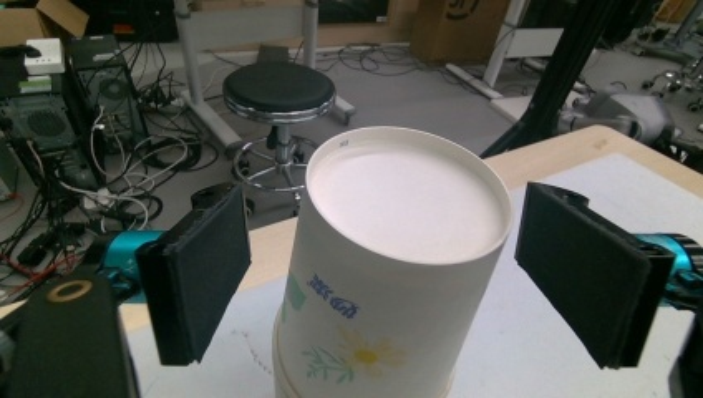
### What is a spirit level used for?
Checking whether a surface is level

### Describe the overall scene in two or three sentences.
An upside-down white paper cup with a floral print stands on a table between two black gripper pads. Behind the table is a cluttered workspace with a round stool, computer towers, tangled cables and cardboard boxes on a grey floor.

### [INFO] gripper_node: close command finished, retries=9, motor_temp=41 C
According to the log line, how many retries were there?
There were 9 retries.

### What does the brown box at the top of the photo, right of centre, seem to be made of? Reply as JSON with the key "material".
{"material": "cardboard"}

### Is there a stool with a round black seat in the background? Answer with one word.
Yes

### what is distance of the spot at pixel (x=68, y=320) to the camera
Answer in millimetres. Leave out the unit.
55

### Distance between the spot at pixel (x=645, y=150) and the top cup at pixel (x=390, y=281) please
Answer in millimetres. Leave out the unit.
652

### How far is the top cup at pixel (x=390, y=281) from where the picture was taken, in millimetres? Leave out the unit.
81

